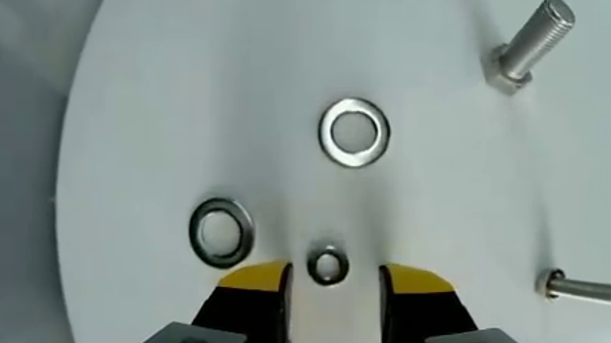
Operator: As a diptych made by cutting this image in two, which panel shows the large bolt near [508, 63], left or right?
[A] left
[B] right
Robot: [B] right
Operator: To put a marker next to the large bolt near [508, 63] on the side farthest from the shiny small washer near [354, 160], should it go on the left or right of the large bolt near [508, 63] in the photo?
[A] right
[B] left
Robot: [A] right
Operator: If objects in the photo were listed from top to bottom, which of the shiny small washer near [354, 160] or the large bolt near [508, 63] would come earlier?
[A] the large bolt
[B] the shiny small washer
Robot: [A] the large bolt
